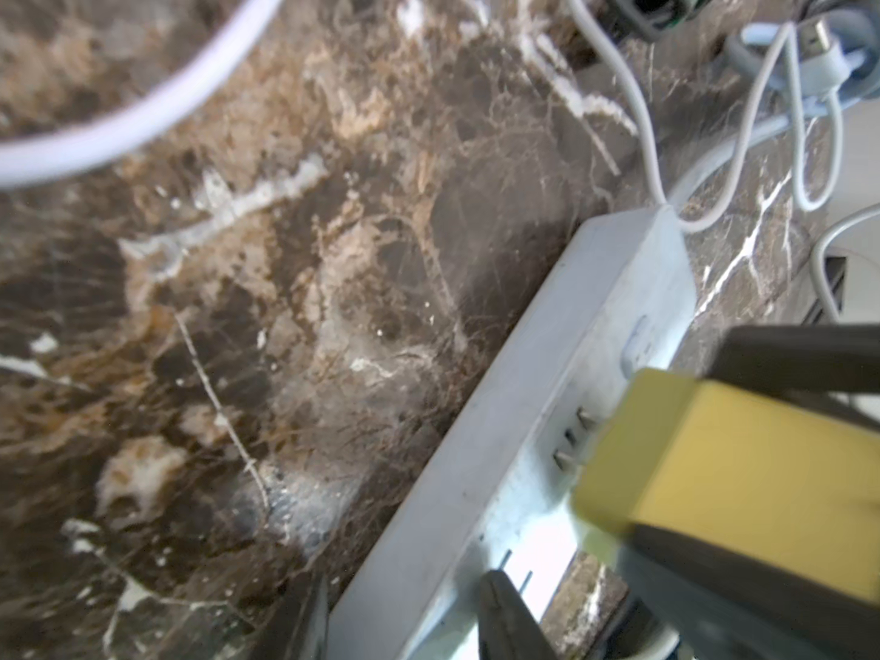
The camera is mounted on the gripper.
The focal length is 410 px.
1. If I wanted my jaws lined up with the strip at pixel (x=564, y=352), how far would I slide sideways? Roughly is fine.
4 centimeters right
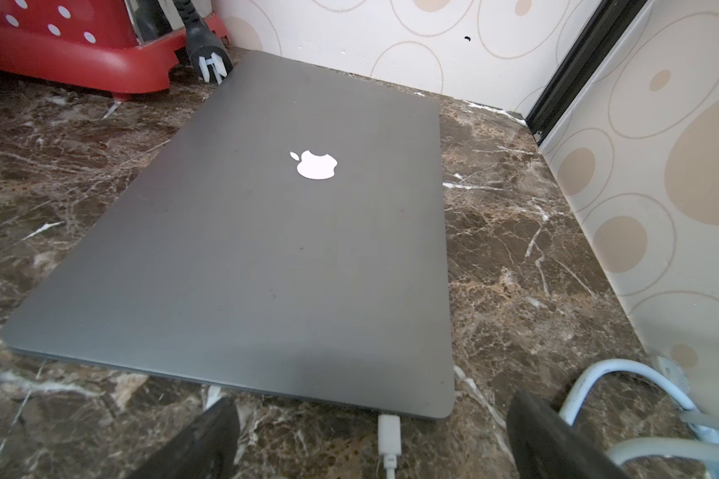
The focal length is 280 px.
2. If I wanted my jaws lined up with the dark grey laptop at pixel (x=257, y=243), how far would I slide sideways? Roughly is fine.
7 centimeters left
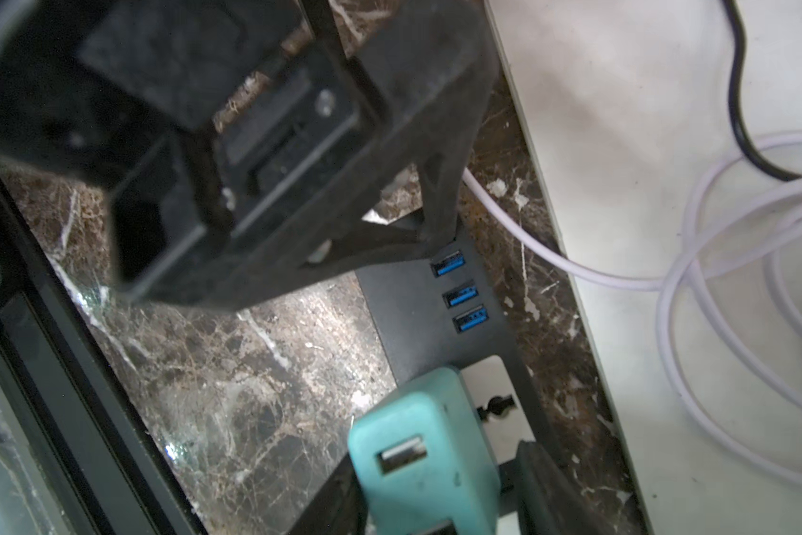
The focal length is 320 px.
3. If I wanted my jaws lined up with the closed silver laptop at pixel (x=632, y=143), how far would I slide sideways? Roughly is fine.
8 centimeters right
